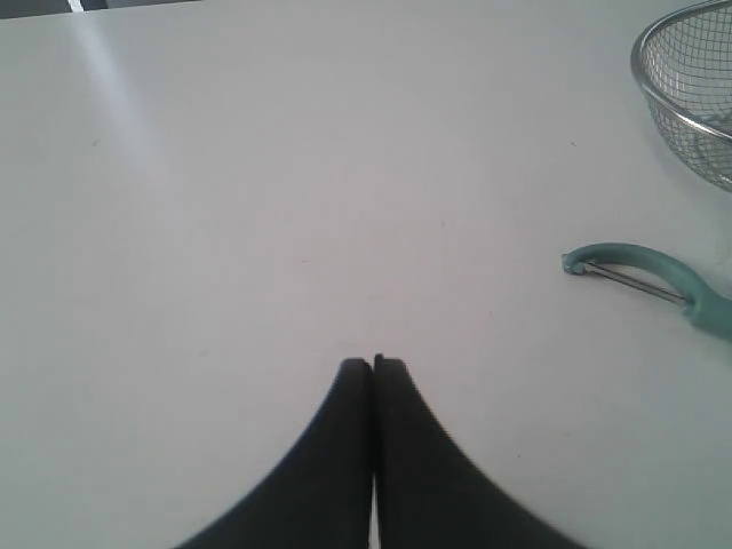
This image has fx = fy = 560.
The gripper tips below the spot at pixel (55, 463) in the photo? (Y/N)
N.
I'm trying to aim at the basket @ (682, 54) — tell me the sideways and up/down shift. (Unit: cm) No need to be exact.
To line the gripper up with the basket, it should move 22 cm to the right and 6 cm up.
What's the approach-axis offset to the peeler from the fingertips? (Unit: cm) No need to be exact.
The forward offset of the peeler from the gripper's fingertips along the gripper's pointing direction is 15 cm.
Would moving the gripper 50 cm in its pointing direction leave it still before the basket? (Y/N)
N
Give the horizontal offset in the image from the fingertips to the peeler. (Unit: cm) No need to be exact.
I need to move sideways to line up with the peeler, and the move is 17 cm to the right.
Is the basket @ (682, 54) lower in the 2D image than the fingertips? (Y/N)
N.
